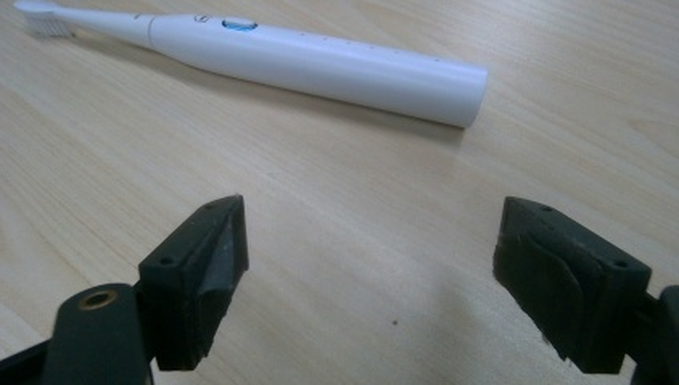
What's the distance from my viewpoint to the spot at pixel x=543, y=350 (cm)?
Approximately 11.9 centimetres.
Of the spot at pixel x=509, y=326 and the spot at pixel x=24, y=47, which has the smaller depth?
The spot at pixel x=509, y=326.
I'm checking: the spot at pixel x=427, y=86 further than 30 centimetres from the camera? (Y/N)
N.
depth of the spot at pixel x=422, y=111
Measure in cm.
Approximately 15.3 centimetres.
